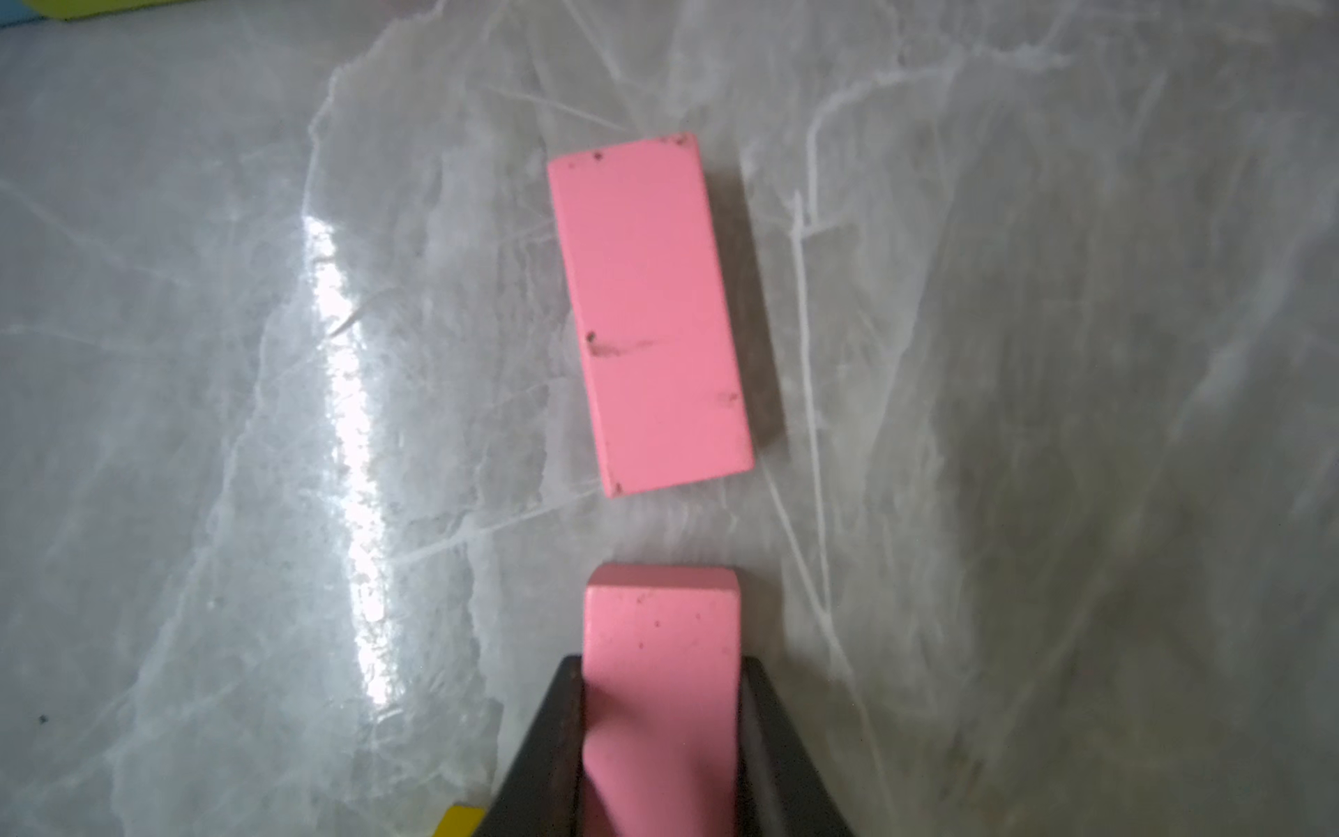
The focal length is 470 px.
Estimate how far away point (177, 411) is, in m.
0.100
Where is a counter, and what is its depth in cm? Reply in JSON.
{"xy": [252, 434], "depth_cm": 10.0}
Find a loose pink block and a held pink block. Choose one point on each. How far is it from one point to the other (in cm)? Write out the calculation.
Loose pink block: at (650, 312), depth ≈ 8.7 cm
Held pink block: at (664, 629), depth ≈ 8.5 cm
Gap across the image ≈ 5.4 cm
Depth gap = 8.7 - 8.5 = 0.2 cm
Straight-line distance = sqrt(gap across the image^2 + depth gap^2) = sqrt(5.4^2 + 0.2^2) = 5.4 cm
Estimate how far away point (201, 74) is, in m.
0.101
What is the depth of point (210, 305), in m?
0.100
